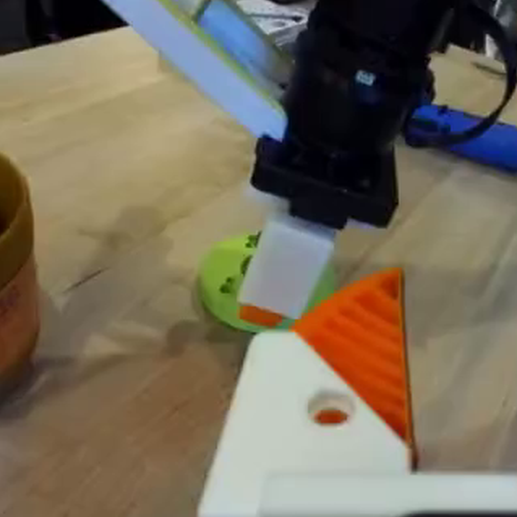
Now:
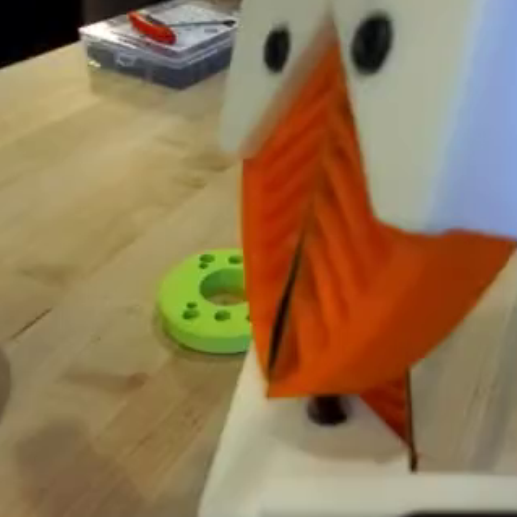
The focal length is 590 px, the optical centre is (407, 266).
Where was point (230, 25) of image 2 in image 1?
[298, 20]
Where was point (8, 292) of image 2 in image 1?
[64, 249]
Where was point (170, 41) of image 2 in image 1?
hidden
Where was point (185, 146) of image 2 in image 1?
[243, 131]
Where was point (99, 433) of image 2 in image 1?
[137, 393]
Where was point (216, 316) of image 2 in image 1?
hidden
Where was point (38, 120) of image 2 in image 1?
[106, 90]
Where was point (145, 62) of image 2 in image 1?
hidden
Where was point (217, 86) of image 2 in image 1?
hidden
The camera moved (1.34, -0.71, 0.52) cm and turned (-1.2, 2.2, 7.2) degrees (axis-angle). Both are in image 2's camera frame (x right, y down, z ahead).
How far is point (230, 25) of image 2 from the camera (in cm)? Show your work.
Match in image 1: (298, 20)
Lens distortion: small
Without the rotation = (298, 20) rotated by (1.2, -2.2, -7.2) degrees = (242, 20)
Parallax in x = 242 − 230 = 12 px
Pixels from centre = 242 − 407 = -165 px
Depth = (focal length × move right − pixels from centre × move ahead) ÷ parallax = (590 × 1.34 − (-165) × 0.52) ÷ 12 = (790.6 − (-85.8)) ÷ 12 = 876.4 ÷ 12 = 73.0 cm
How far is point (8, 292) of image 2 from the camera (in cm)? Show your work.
Match in image 1: (64, 249)
Lens distortion: small
Without the rotation = (64, 249) rotated by (1.2, -2.2, -7.2) degrees = (33, 282)
Parallax in x = 33 − 8 = 25 px
Pixels from centre = 33 − 407 = -374 px
Depth = (focal length × move right − pixels from centre × move ahead) ÷ parallax = (590 × 1.34 − (-374) × 0.52) ÷ 25 = (790.6 − (-194.48)) ÷ 25 = 985.08 ÷ 25 = 39.4 cm
